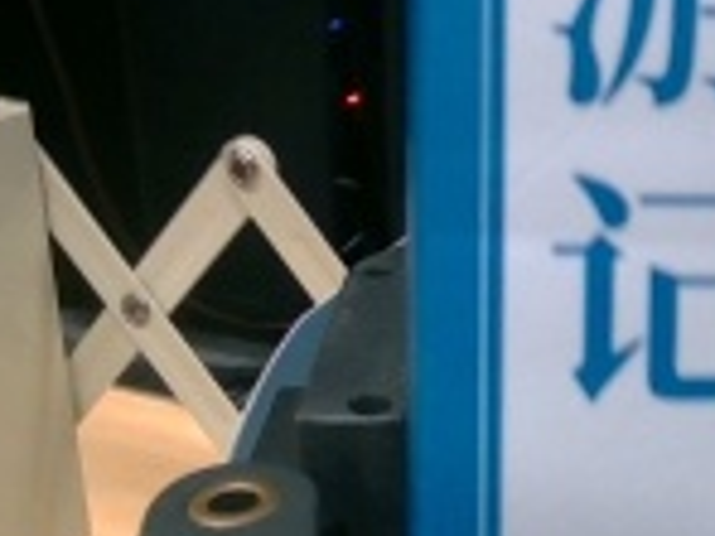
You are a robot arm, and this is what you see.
Q1. Could you check if the spot at (625,219) is closer to the camera than 2.3 cm? (Y/N)
A1. N.

Q2. Is the spot at (702,499) set back farther from the camera than the spot at (224,441)? (Y/N)
A2. N.

Q3. How much extra depth does the spot at (229,417) have over the spot at (553,171)?
A3. ~23.3 cm.

Q4. Say how much deeper the spot at (50,181) sits than the spot at (432,509).
A4. ~22.6 cm.

Q5. How far from the spot at (224,441) is the spot at (432,509)?
A5. ~23.6 cm.

